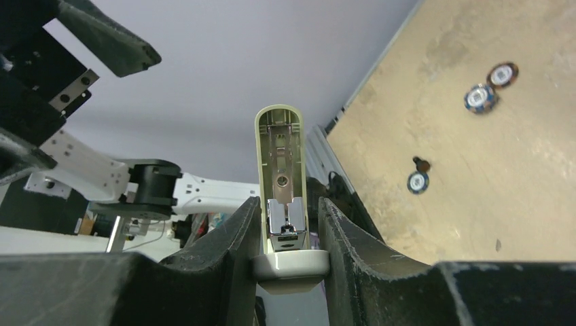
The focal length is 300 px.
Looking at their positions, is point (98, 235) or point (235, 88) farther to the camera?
point (98, 235)

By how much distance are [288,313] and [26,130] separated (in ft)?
2.054

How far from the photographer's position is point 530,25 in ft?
1.315

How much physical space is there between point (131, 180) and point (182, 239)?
1193 mm

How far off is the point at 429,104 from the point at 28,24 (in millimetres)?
518

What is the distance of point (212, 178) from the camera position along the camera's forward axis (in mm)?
838

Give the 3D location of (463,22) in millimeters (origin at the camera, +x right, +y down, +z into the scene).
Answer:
(288, -245, 493)

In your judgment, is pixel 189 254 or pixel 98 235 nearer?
pixel 189 254

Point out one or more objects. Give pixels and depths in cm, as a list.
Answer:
- stapler (280, 136): 17.4 cm

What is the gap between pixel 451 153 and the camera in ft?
1.479

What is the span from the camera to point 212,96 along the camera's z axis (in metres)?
0.681

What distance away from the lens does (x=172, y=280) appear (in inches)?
1.70

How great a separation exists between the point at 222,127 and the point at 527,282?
745 millimetres

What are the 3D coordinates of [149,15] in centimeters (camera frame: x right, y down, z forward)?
(-27.1, -28.5, 55.1)

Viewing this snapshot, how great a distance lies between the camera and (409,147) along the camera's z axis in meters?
0.520

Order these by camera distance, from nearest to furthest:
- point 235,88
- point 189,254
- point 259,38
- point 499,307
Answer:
point 499,307 < point 189,254 < point 259,38 < point 235,88

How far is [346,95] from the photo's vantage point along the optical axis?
75.9cm

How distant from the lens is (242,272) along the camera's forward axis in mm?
94
